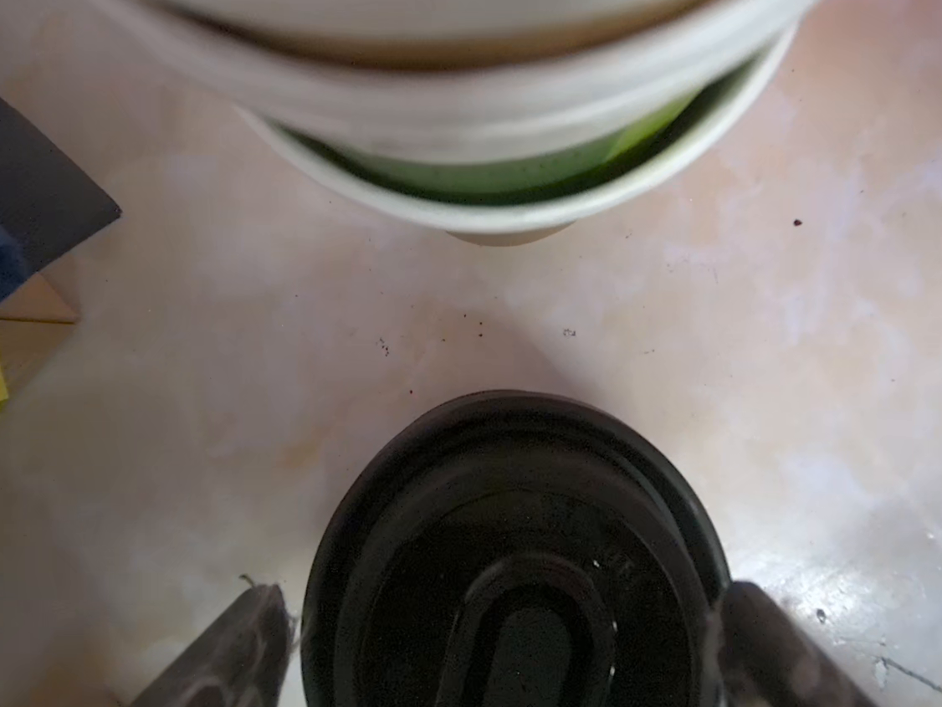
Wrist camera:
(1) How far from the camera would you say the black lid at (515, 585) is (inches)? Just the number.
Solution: 4.0
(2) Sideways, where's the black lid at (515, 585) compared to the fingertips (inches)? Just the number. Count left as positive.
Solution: -0.2
